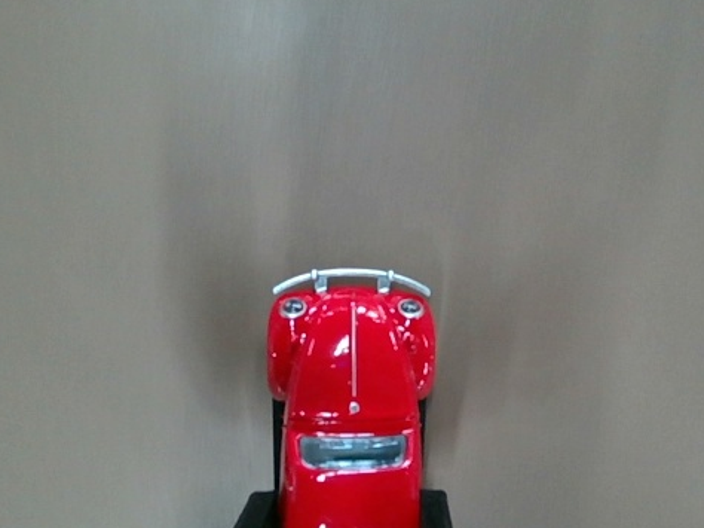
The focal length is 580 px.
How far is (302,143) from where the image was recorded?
0.533 ft

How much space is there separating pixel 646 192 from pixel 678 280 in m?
0.028

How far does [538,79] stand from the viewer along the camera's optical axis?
161 millimetres

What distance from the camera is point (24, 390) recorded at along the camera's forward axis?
0.553 ft

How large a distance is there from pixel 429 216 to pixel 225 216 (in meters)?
0.058

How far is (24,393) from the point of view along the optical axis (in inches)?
6.64

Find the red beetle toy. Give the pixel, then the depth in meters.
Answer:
(349,478), 0.131 meters

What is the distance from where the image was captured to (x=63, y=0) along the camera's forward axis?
6.25 inches

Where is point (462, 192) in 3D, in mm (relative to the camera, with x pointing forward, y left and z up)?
(164, -32, 20)

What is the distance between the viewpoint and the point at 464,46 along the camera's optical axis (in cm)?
16.0

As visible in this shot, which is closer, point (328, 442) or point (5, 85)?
point (328, 442)

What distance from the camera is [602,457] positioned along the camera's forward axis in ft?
0.564

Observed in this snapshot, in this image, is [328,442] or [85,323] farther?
[85,323]

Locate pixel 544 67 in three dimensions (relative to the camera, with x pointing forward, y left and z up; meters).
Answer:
(0.161, -0.054, 0.054)

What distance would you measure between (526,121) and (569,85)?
1.6cm

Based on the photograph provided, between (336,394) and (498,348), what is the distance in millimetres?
59

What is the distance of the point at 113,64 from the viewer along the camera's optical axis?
6.31 inches
